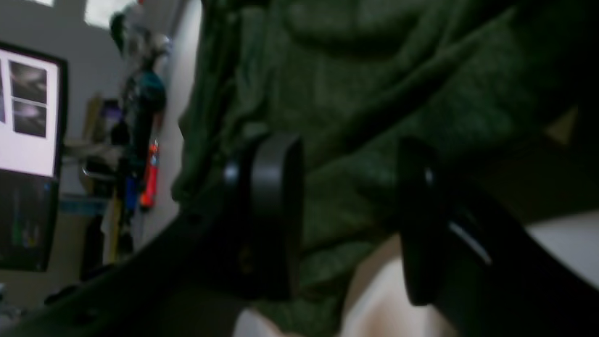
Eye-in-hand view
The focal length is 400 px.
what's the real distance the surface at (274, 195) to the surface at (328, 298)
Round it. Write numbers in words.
Five inches.
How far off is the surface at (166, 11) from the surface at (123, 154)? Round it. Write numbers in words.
Twelve inches.
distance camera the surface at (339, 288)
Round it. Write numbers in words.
Seven inches.
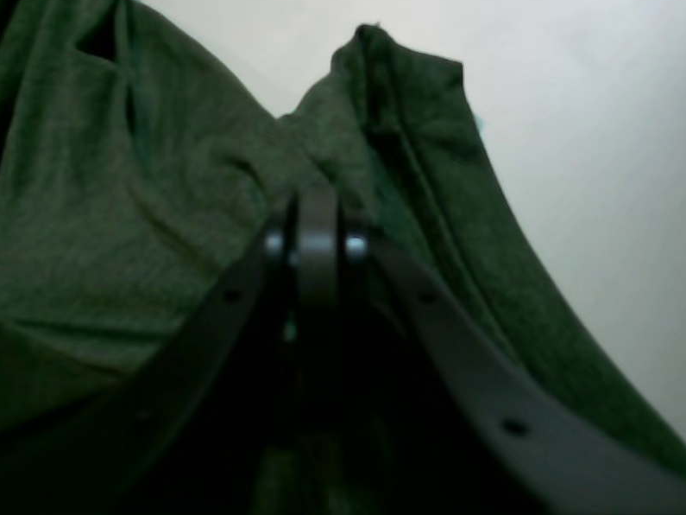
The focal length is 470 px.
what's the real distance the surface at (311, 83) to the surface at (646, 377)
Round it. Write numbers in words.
Five inches.
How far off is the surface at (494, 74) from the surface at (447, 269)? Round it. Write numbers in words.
Two inches.
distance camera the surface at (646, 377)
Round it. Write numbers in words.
Five inches.
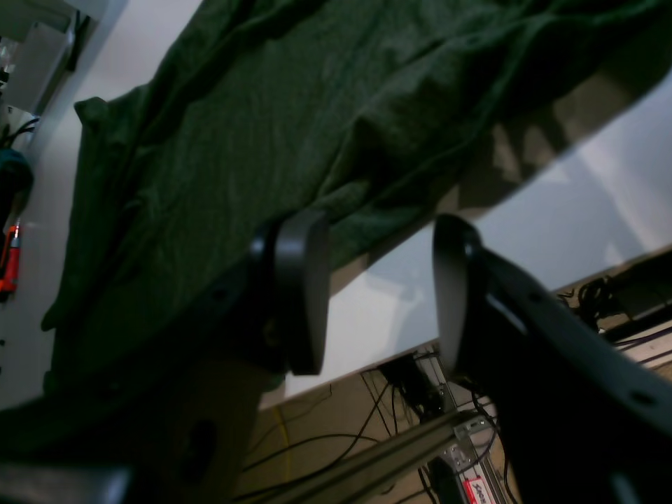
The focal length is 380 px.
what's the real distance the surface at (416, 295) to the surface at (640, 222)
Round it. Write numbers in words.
Four inches.
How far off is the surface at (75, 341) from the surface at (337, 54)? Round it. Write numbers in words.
Seventeen inches.
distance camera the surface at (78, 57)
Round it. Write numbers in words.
Twenty-six inches.
